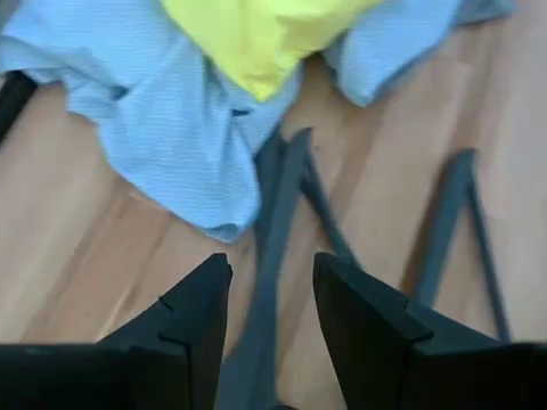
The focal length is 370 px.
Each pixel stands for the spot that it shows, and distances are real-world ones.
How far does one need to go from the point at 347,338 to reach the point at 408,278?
0.935 feet

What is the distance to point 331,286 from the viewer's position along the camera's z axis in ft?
0.30

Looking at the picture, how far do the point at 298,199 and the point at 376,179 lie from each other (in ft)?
0.26

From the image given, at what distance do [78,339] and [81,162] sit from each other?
166mm

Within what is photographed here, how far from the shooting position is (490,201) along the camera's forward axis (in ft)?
1.22

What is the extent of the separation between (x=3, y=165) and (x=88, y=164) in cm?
8.4

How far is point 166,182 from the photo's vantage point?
0.33 meters

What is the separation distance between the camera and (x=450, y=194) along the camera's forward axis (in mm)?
365

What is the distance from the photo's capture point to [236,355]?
31.5 cm

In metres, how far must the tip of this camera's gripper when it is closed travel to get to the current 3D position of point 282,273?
0.23

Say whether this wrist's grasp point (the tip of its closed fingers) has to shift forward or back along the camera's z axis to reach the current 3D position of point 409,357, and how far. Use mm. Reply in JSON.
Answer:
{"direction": "back", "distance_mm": 49}

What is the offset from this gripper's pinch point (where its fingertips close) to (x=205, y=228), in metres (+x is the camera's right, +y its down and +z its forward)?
(-0.062, 0.001, 0.222)

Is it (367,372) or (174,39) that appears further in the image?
(174,39)

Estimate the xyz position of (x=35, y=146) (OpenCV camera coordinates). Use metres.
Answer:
(-0.236, -0.059, 0.346)

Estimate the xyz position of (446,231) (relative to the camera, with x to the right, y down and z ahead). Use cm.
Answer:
(15.9, 2.5, 35.7)

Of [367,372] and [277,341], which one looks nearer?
[367,372]

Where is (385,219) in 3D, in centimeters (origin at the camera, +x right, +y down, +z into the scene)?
(10.5, 1.4, 35.8)

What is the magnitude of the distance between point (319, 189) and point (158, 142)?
15.6cm

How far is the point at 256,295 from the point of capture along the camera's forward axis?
32.8cm

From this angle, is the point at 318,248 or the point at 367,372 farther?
the point at 318,248

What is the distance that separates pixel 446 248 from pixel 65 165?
0.37 m

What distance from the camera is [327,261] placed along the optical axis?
0.330ft

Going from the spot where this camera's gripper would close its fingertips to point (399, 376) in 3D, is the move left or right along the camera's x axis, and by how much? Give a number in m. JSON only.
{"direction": "right", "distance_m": 0.021}

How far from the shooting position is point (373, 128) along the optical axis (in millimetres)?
381

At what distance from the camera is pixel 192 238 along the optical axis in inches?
13.31
